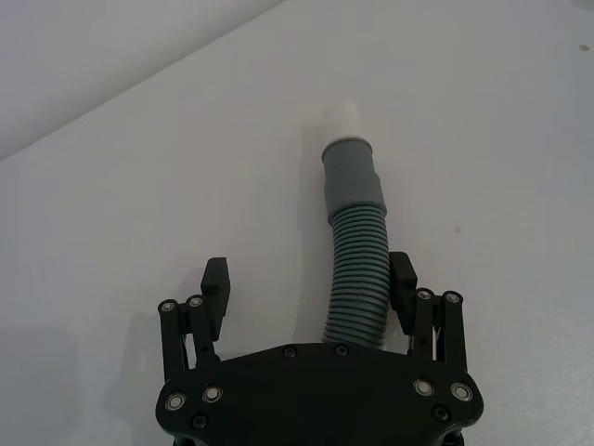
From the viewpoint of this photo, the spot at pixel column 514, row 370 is 6 inches away.
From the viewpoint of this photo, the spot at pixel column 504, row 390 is 6 inches away.
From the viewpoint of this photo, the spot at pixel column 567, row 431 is 6 inches away.
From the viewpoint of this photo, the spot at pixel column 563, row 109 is 9 inches away.
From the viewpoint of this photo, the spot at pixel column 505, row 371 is 6 inches away.
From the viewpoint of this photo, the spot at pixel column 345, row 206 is 6 inches away.
